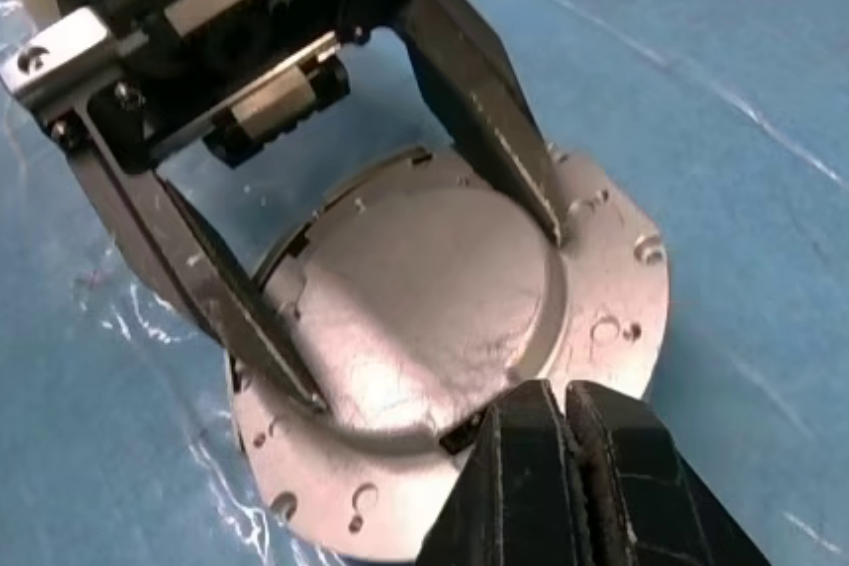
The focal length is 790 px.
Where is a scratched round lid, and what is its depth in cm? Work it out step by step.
Position in the image: (424, 297)
Endpoints: (250, 464), (625, 196)
Size in the image = sqrt((625 - 250)**2 + (464 - 196)**2) = 461 px
Physical size ~ 9.5 cm
Distance from the camera = focal length * physical size / size in the image = 790 * 9.5 / 461 = 16.3 cm
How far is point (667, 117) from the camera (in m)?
0.23
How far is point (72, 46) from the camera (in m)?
0.15
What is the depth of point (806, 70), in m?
0.23
